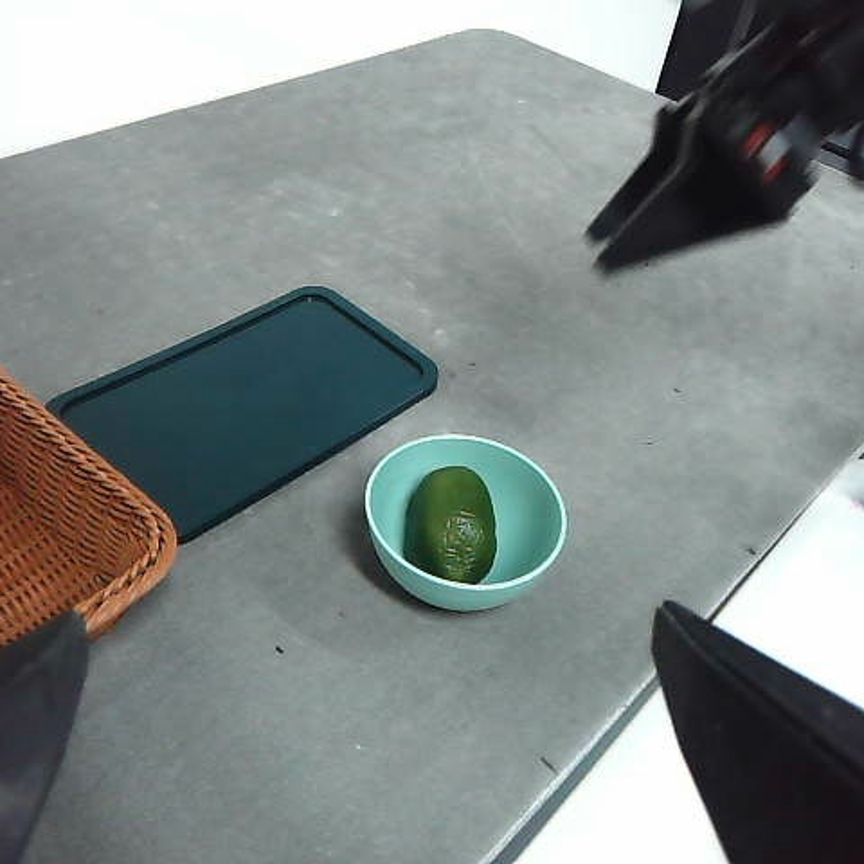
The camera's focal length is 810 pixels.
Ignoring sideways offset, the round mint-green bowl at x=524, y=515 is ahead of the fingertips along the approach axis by 14.2 inches.
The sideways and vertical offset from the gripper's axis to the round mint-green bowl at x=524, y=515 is 3.7 inches to the right and 6.3 inches down.
